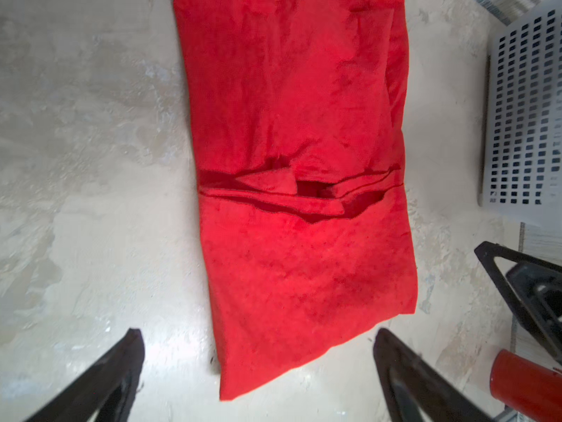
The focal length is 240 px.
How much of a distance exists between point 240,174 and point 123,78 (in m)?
0.112

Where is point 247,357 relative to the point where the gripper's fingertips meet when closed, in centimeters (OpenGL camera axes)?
(-2.1, -7.1, -11.1)

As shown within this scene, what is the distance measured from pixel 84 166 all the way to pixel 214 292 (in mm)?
132

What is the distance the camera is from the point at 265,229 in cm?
21.9

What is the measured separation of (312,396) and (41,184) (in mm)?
322

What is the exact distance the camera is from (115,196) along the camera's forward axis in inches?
6.60

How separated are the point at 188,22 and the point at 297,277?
232 mm

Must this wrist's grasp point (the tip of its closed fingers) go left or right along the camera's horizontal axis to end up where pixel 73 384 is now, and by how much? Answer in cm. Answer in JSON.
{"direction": "left", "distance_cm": 4.9}

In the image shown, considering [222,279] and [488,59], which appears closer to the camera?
[222,279]

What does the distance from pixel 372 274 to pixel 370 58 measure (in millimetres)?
224

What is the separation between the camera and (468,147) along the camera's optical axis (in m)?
0.414

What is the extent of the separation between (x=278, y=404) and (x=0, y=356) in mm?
238

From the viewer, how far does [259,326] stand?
0.713ft

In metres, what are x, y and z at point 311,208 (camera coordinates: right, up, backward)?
(0.029, 0.003, -0.239)

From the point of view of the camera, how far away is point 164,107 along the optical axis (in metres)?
0.182

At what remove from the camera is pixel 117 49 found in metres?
0.162

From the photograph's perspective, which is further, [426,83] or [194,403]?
[426,83]

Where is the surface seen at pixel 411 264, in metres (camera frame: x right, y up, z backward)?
(0.165, -0.064, -0.321)

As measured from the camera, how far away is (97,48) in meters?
0.155

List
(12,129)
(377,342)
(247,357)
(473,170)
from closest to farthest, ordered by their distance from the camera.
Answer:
(377,342) → (12,129) → (247,357) → (473,170)

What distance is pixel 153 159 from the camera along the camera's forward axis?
0.591 ft

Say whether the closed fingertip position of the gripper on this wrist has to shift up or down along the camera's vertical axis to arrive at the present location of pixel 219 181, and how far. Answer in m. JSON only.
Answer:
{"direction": "up", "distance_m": 0.073}

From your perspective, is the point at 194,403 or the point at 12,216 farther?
the point at 194,403

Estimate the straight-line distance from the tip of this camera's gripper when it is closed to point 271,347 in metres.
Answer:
0.145

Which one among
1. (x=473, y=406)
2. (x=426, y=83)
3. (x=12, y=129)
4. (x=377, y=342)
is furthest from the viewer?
(x=426, y=83)

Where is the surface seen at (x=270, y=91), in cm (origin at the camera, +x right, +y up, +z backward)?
(-1.1, 10.4, -21.7)

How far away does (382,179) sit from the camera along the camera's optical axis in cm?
29.7
